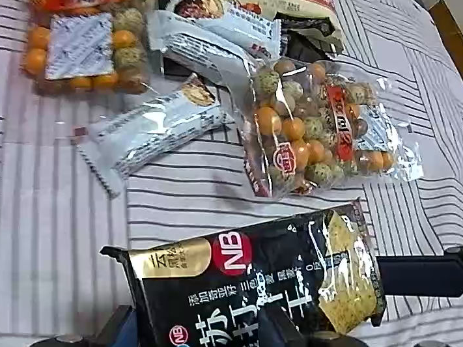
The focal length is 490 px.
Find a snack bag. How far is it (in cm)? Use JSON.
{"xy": [318, 125], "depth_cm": 32.1}
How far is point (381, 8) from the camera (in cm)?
51.2
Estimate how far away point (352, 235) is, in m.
0.18
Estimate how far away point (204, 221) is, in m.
0.29
